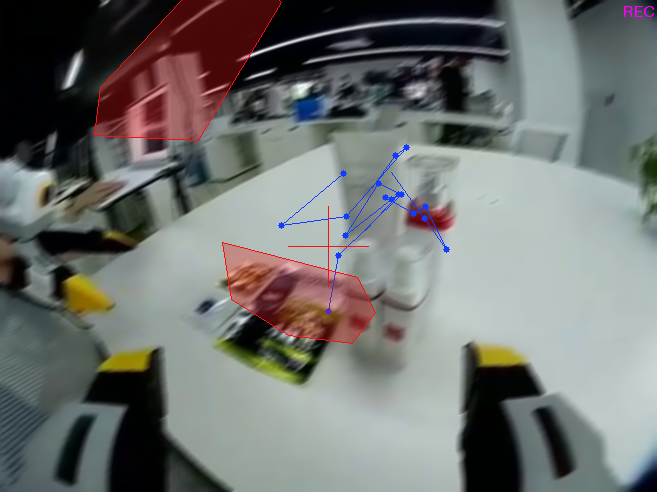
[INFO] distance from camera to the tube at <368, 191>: 21.0 centimetres
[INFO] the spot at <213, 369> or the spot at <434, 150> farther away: the spot at <434, 150>
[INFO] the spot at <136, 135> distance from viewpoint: 66.0 centimetres
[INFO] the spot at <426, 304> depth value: 22.2 centimetres
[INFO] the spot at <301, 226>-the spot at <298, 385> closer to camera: the spot at <298, 385>
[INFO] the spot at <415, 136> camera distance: 214.3 centimetres
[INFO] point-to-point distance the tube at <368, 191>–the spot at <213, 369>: 23.0 centimetres
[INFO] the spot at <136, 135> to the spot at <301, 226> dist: 71.3 centimetres
